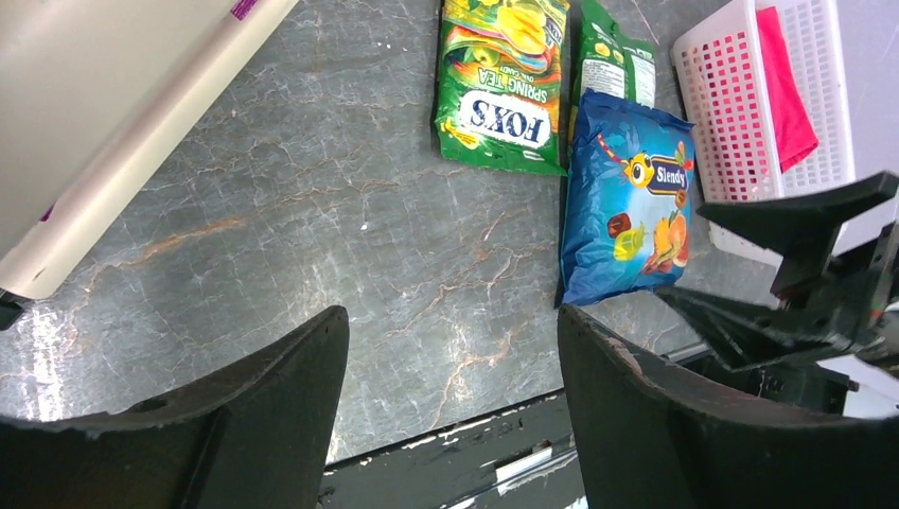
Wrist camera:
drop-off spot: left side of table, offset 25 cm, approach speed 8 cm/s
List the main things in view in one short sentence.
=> There are green and blue packaged bags, a white basket with a red item in it, a cream-coloured container, and black gripper parts on a grey marbled surface.
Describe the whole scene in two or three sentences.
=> A camera looks down on a dark grey, marble-patterned surface with a few green and blue snack or candy bags near the top and right. A white plastic basket with a red item inside sits at the upper right, and part of a cream-coloured container is at the upper left. Black gripper parts reach in from the bottom, and another black gripper is visible on the right.
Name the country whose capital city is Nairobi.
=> Kenya
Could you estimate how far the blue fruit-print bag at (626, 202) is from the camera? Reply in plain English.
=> The estimated depth of the blue fruit-print bag at (626, 202) from the camera is 423 mm.
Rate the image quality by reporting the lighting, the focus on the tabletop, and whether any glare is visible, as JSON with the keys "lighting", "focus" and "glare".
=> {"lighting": "bright", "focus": "mostly sharp", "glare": true}
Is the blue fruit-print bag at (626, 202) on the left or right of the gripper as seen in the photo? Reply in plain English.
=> To reach the blue fruit-print bag at (626, 202), the hand has to go right.
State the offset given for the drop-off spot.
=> 25 cm
